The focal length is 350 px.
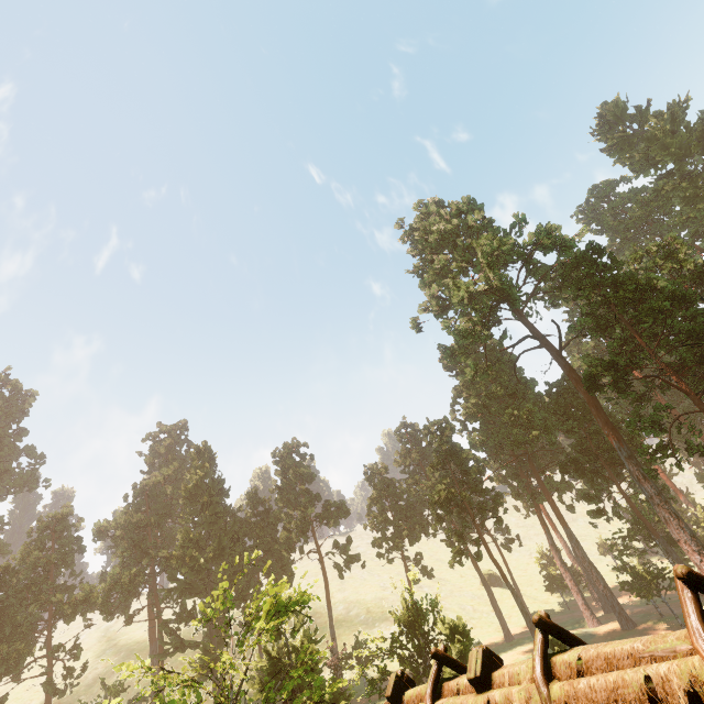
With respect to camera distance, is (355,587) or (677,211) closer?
(677,211)

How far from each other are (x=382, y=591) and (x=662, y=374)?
6263cm

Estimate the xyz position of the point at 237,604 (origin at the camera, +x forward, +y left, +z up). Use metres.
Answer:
(42.09, 13.75, -30.19)

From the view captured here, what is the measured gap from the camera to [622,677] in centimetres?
313

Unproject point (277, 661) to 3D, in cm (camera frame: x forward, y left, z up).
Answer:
(2553, 539, -2246)

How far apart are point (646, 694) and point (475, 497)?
56904 millimetres

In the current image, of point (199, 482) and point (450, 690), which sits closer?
point (450, 690)

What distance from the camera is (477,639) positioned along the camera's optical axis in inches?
1844

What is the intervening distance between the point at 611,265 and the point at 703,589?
132 ft

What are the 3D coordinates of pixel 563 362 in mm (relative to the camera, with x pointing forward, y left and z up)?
(35719, -21487, -1060)

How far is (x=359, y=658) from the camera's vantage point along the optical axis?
37688mm

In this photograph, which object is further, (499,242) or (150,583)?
(150,583)

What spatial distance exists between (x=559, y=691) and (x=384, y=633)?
63.5 metres

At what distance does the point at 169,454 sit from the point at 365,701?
42.5 meters

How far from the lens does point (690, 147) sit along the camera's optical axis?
2165 inches

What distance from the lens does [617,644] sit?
11.4ft

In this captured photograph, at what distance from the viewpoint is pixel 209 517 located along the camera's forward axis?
45062mm

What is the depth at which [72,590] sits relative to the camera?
43156 millimetres

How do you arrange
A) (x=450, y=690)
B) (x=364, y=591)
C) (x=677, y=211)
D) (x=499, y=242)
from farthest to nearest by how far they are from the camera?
(x=364, y=591) → (x=677, y=211) → (x=499, y=242) → (x=450, y=690)

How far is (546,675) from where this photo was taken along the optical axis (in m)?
3.72

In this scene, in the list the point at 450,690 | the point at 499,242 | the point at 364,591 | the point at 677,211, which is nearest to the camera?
the point at 450,690

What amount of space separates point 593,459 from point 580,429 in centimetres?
434

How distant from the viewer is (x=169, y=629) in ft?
129
